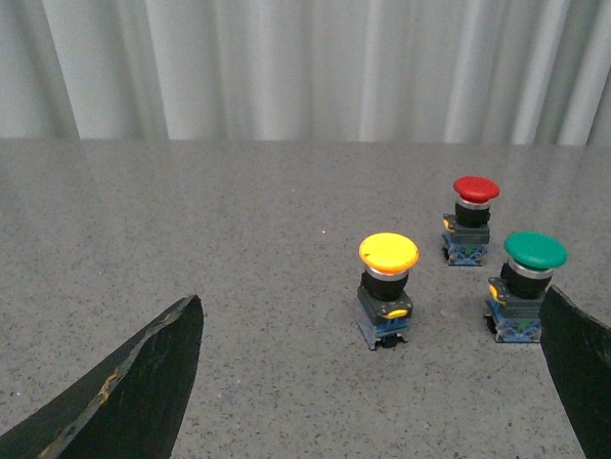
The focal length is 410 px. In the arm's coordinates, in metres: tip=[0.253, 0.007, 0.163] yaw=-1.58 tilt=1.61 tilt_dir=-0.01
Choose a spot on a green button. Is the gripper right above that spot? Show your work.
Green button: at (525, 285)
Going straight down, the gripper lands: below the picture
Gap right in the picture: about 0.125 m
Gap up in the picture: about 0.138 m
Picture right, in the arm's axes = (cos(yaw), sin(yaw)) = (cos(-1.58), sin(-1.58)) = (-0.009, -1.000)
Picture up, in the arm's axes = (-sin(yaw), cos(yaw)) = (1.000, -0.009)
Move = gap right * picture right + gap up * picture up = 0.125 * (-0.009, -1.000) + 0.138 * (1.000, -0.009) = (0.137, -0.126) m
New position = tip + move = (0.253, 0.007) + (0.137, -0.126) = (0.390, -0.119) m
Distance to move = sqrt(0.137^2 + (-0.126)^2) = 0.186 m
Lined up (within 0.02 m)? 0.186 >= 0.02, so no
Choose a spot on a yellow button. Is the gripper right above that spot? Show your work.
Yellow button: at (387, 293)
Going straight down, the gripper lands: below the picture
Gap right in the picture: about 0.032 m
Gap up in the picture: about 0.132 m
Picture right, in the arm's axes = (cos(yaw), sin(yaw)) = (cos(-1.58), sin(-1.58)) = (-0.009, -1.000)
Picture up, in the arm's axes = (-sin(yaw), cos(yaw)) = (1.000, -0.009)
Move = gap right * picture right + gap up * picture up = 0.032 * (-0.009, -1.000) + 0.132 * (1.000, -0.009) = (0.132, -0.033) m
New position = tip + move = (0.253, 0.007) + (0.132, -0.033) = (0.385, -0.026) m
Distance to move = sqrt(0.132^2 + (-0.033)^2) = 0.136 m
Lined up (within 0.02 m)? 0.136 >= 0.02, so no
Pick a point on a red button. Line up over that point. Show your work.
Red button: at (470, 219)
Going straight down, the gripper lands: below the picture
Gap right in the picture: about 0.117 m
Gap up in the picture: about 0.233 m
Picture right, in the arm's axes = (cos(yaw), sin(yaw)) = (cos(-1.58), sin(-1.58)) = (-0.009, -1.000)
Picture up, in the arm's axes = (-sin(yaw), cos(yaw)) = (1.000, -0.009)
Move = gap right * picture right + gap up * picture up = 0.117 * (-0.009, -1.000) + 0.233 * (1.000, -0.009) = (0.232, -0.119) m
New position = tip + move = (0.253, 0.007) + (0.232, -0.119) = (0.485, -0.112) m
Distance to move = sqrt(0.232^2 + (-0.119)^2) = 0.261 m
Lined up before the move (within 0.02 m)? 0.261 >= 0.02, so no
